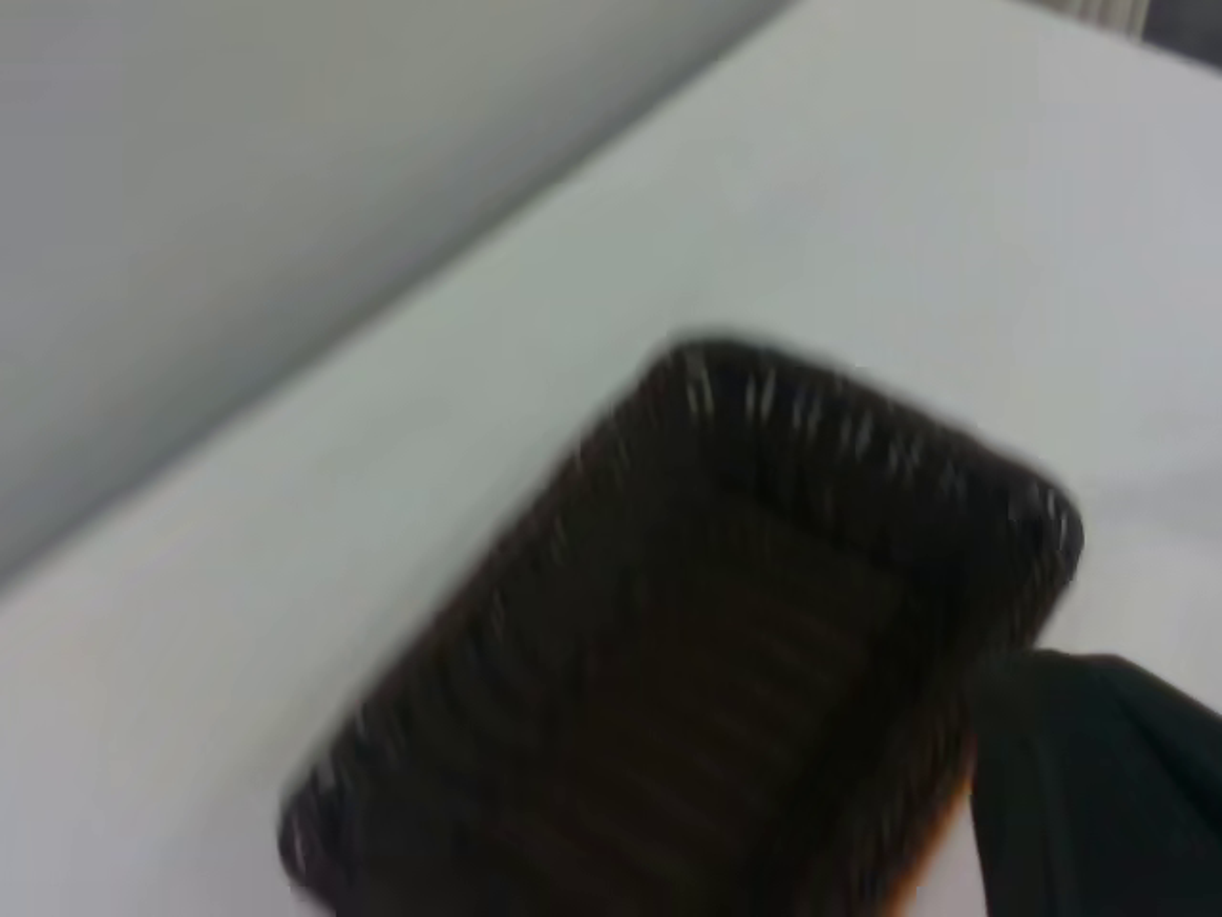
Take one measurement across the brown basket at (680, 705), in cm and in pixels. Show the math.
Real size ≈ 20.9 cm
Opposite edges: (499, 544), (907, 866)
Apparent size = √((907 - 499)² + (866 - 544)²) = 520 px
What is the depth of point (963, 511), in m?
0.51
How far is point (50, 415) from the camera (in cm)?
67.5
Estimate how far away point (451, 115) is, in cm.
80.4
